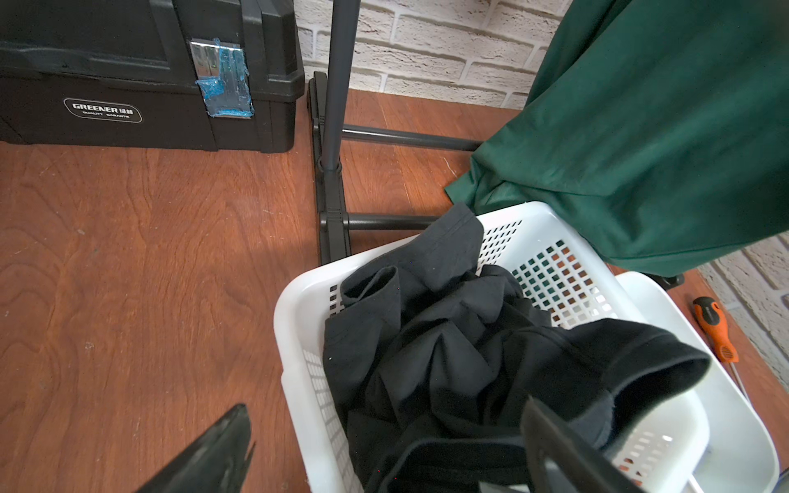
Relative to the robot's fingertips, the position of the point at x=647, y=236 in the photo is higher.
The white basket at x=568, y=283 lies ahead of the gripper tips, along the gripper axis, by 22.6 centimeters.
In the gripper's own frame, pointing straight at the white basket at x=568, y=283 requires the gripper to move down.
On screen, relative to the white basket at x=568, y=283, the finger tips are lower.
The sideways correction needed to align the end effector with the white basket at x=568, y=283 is 22.2 centimeters right.
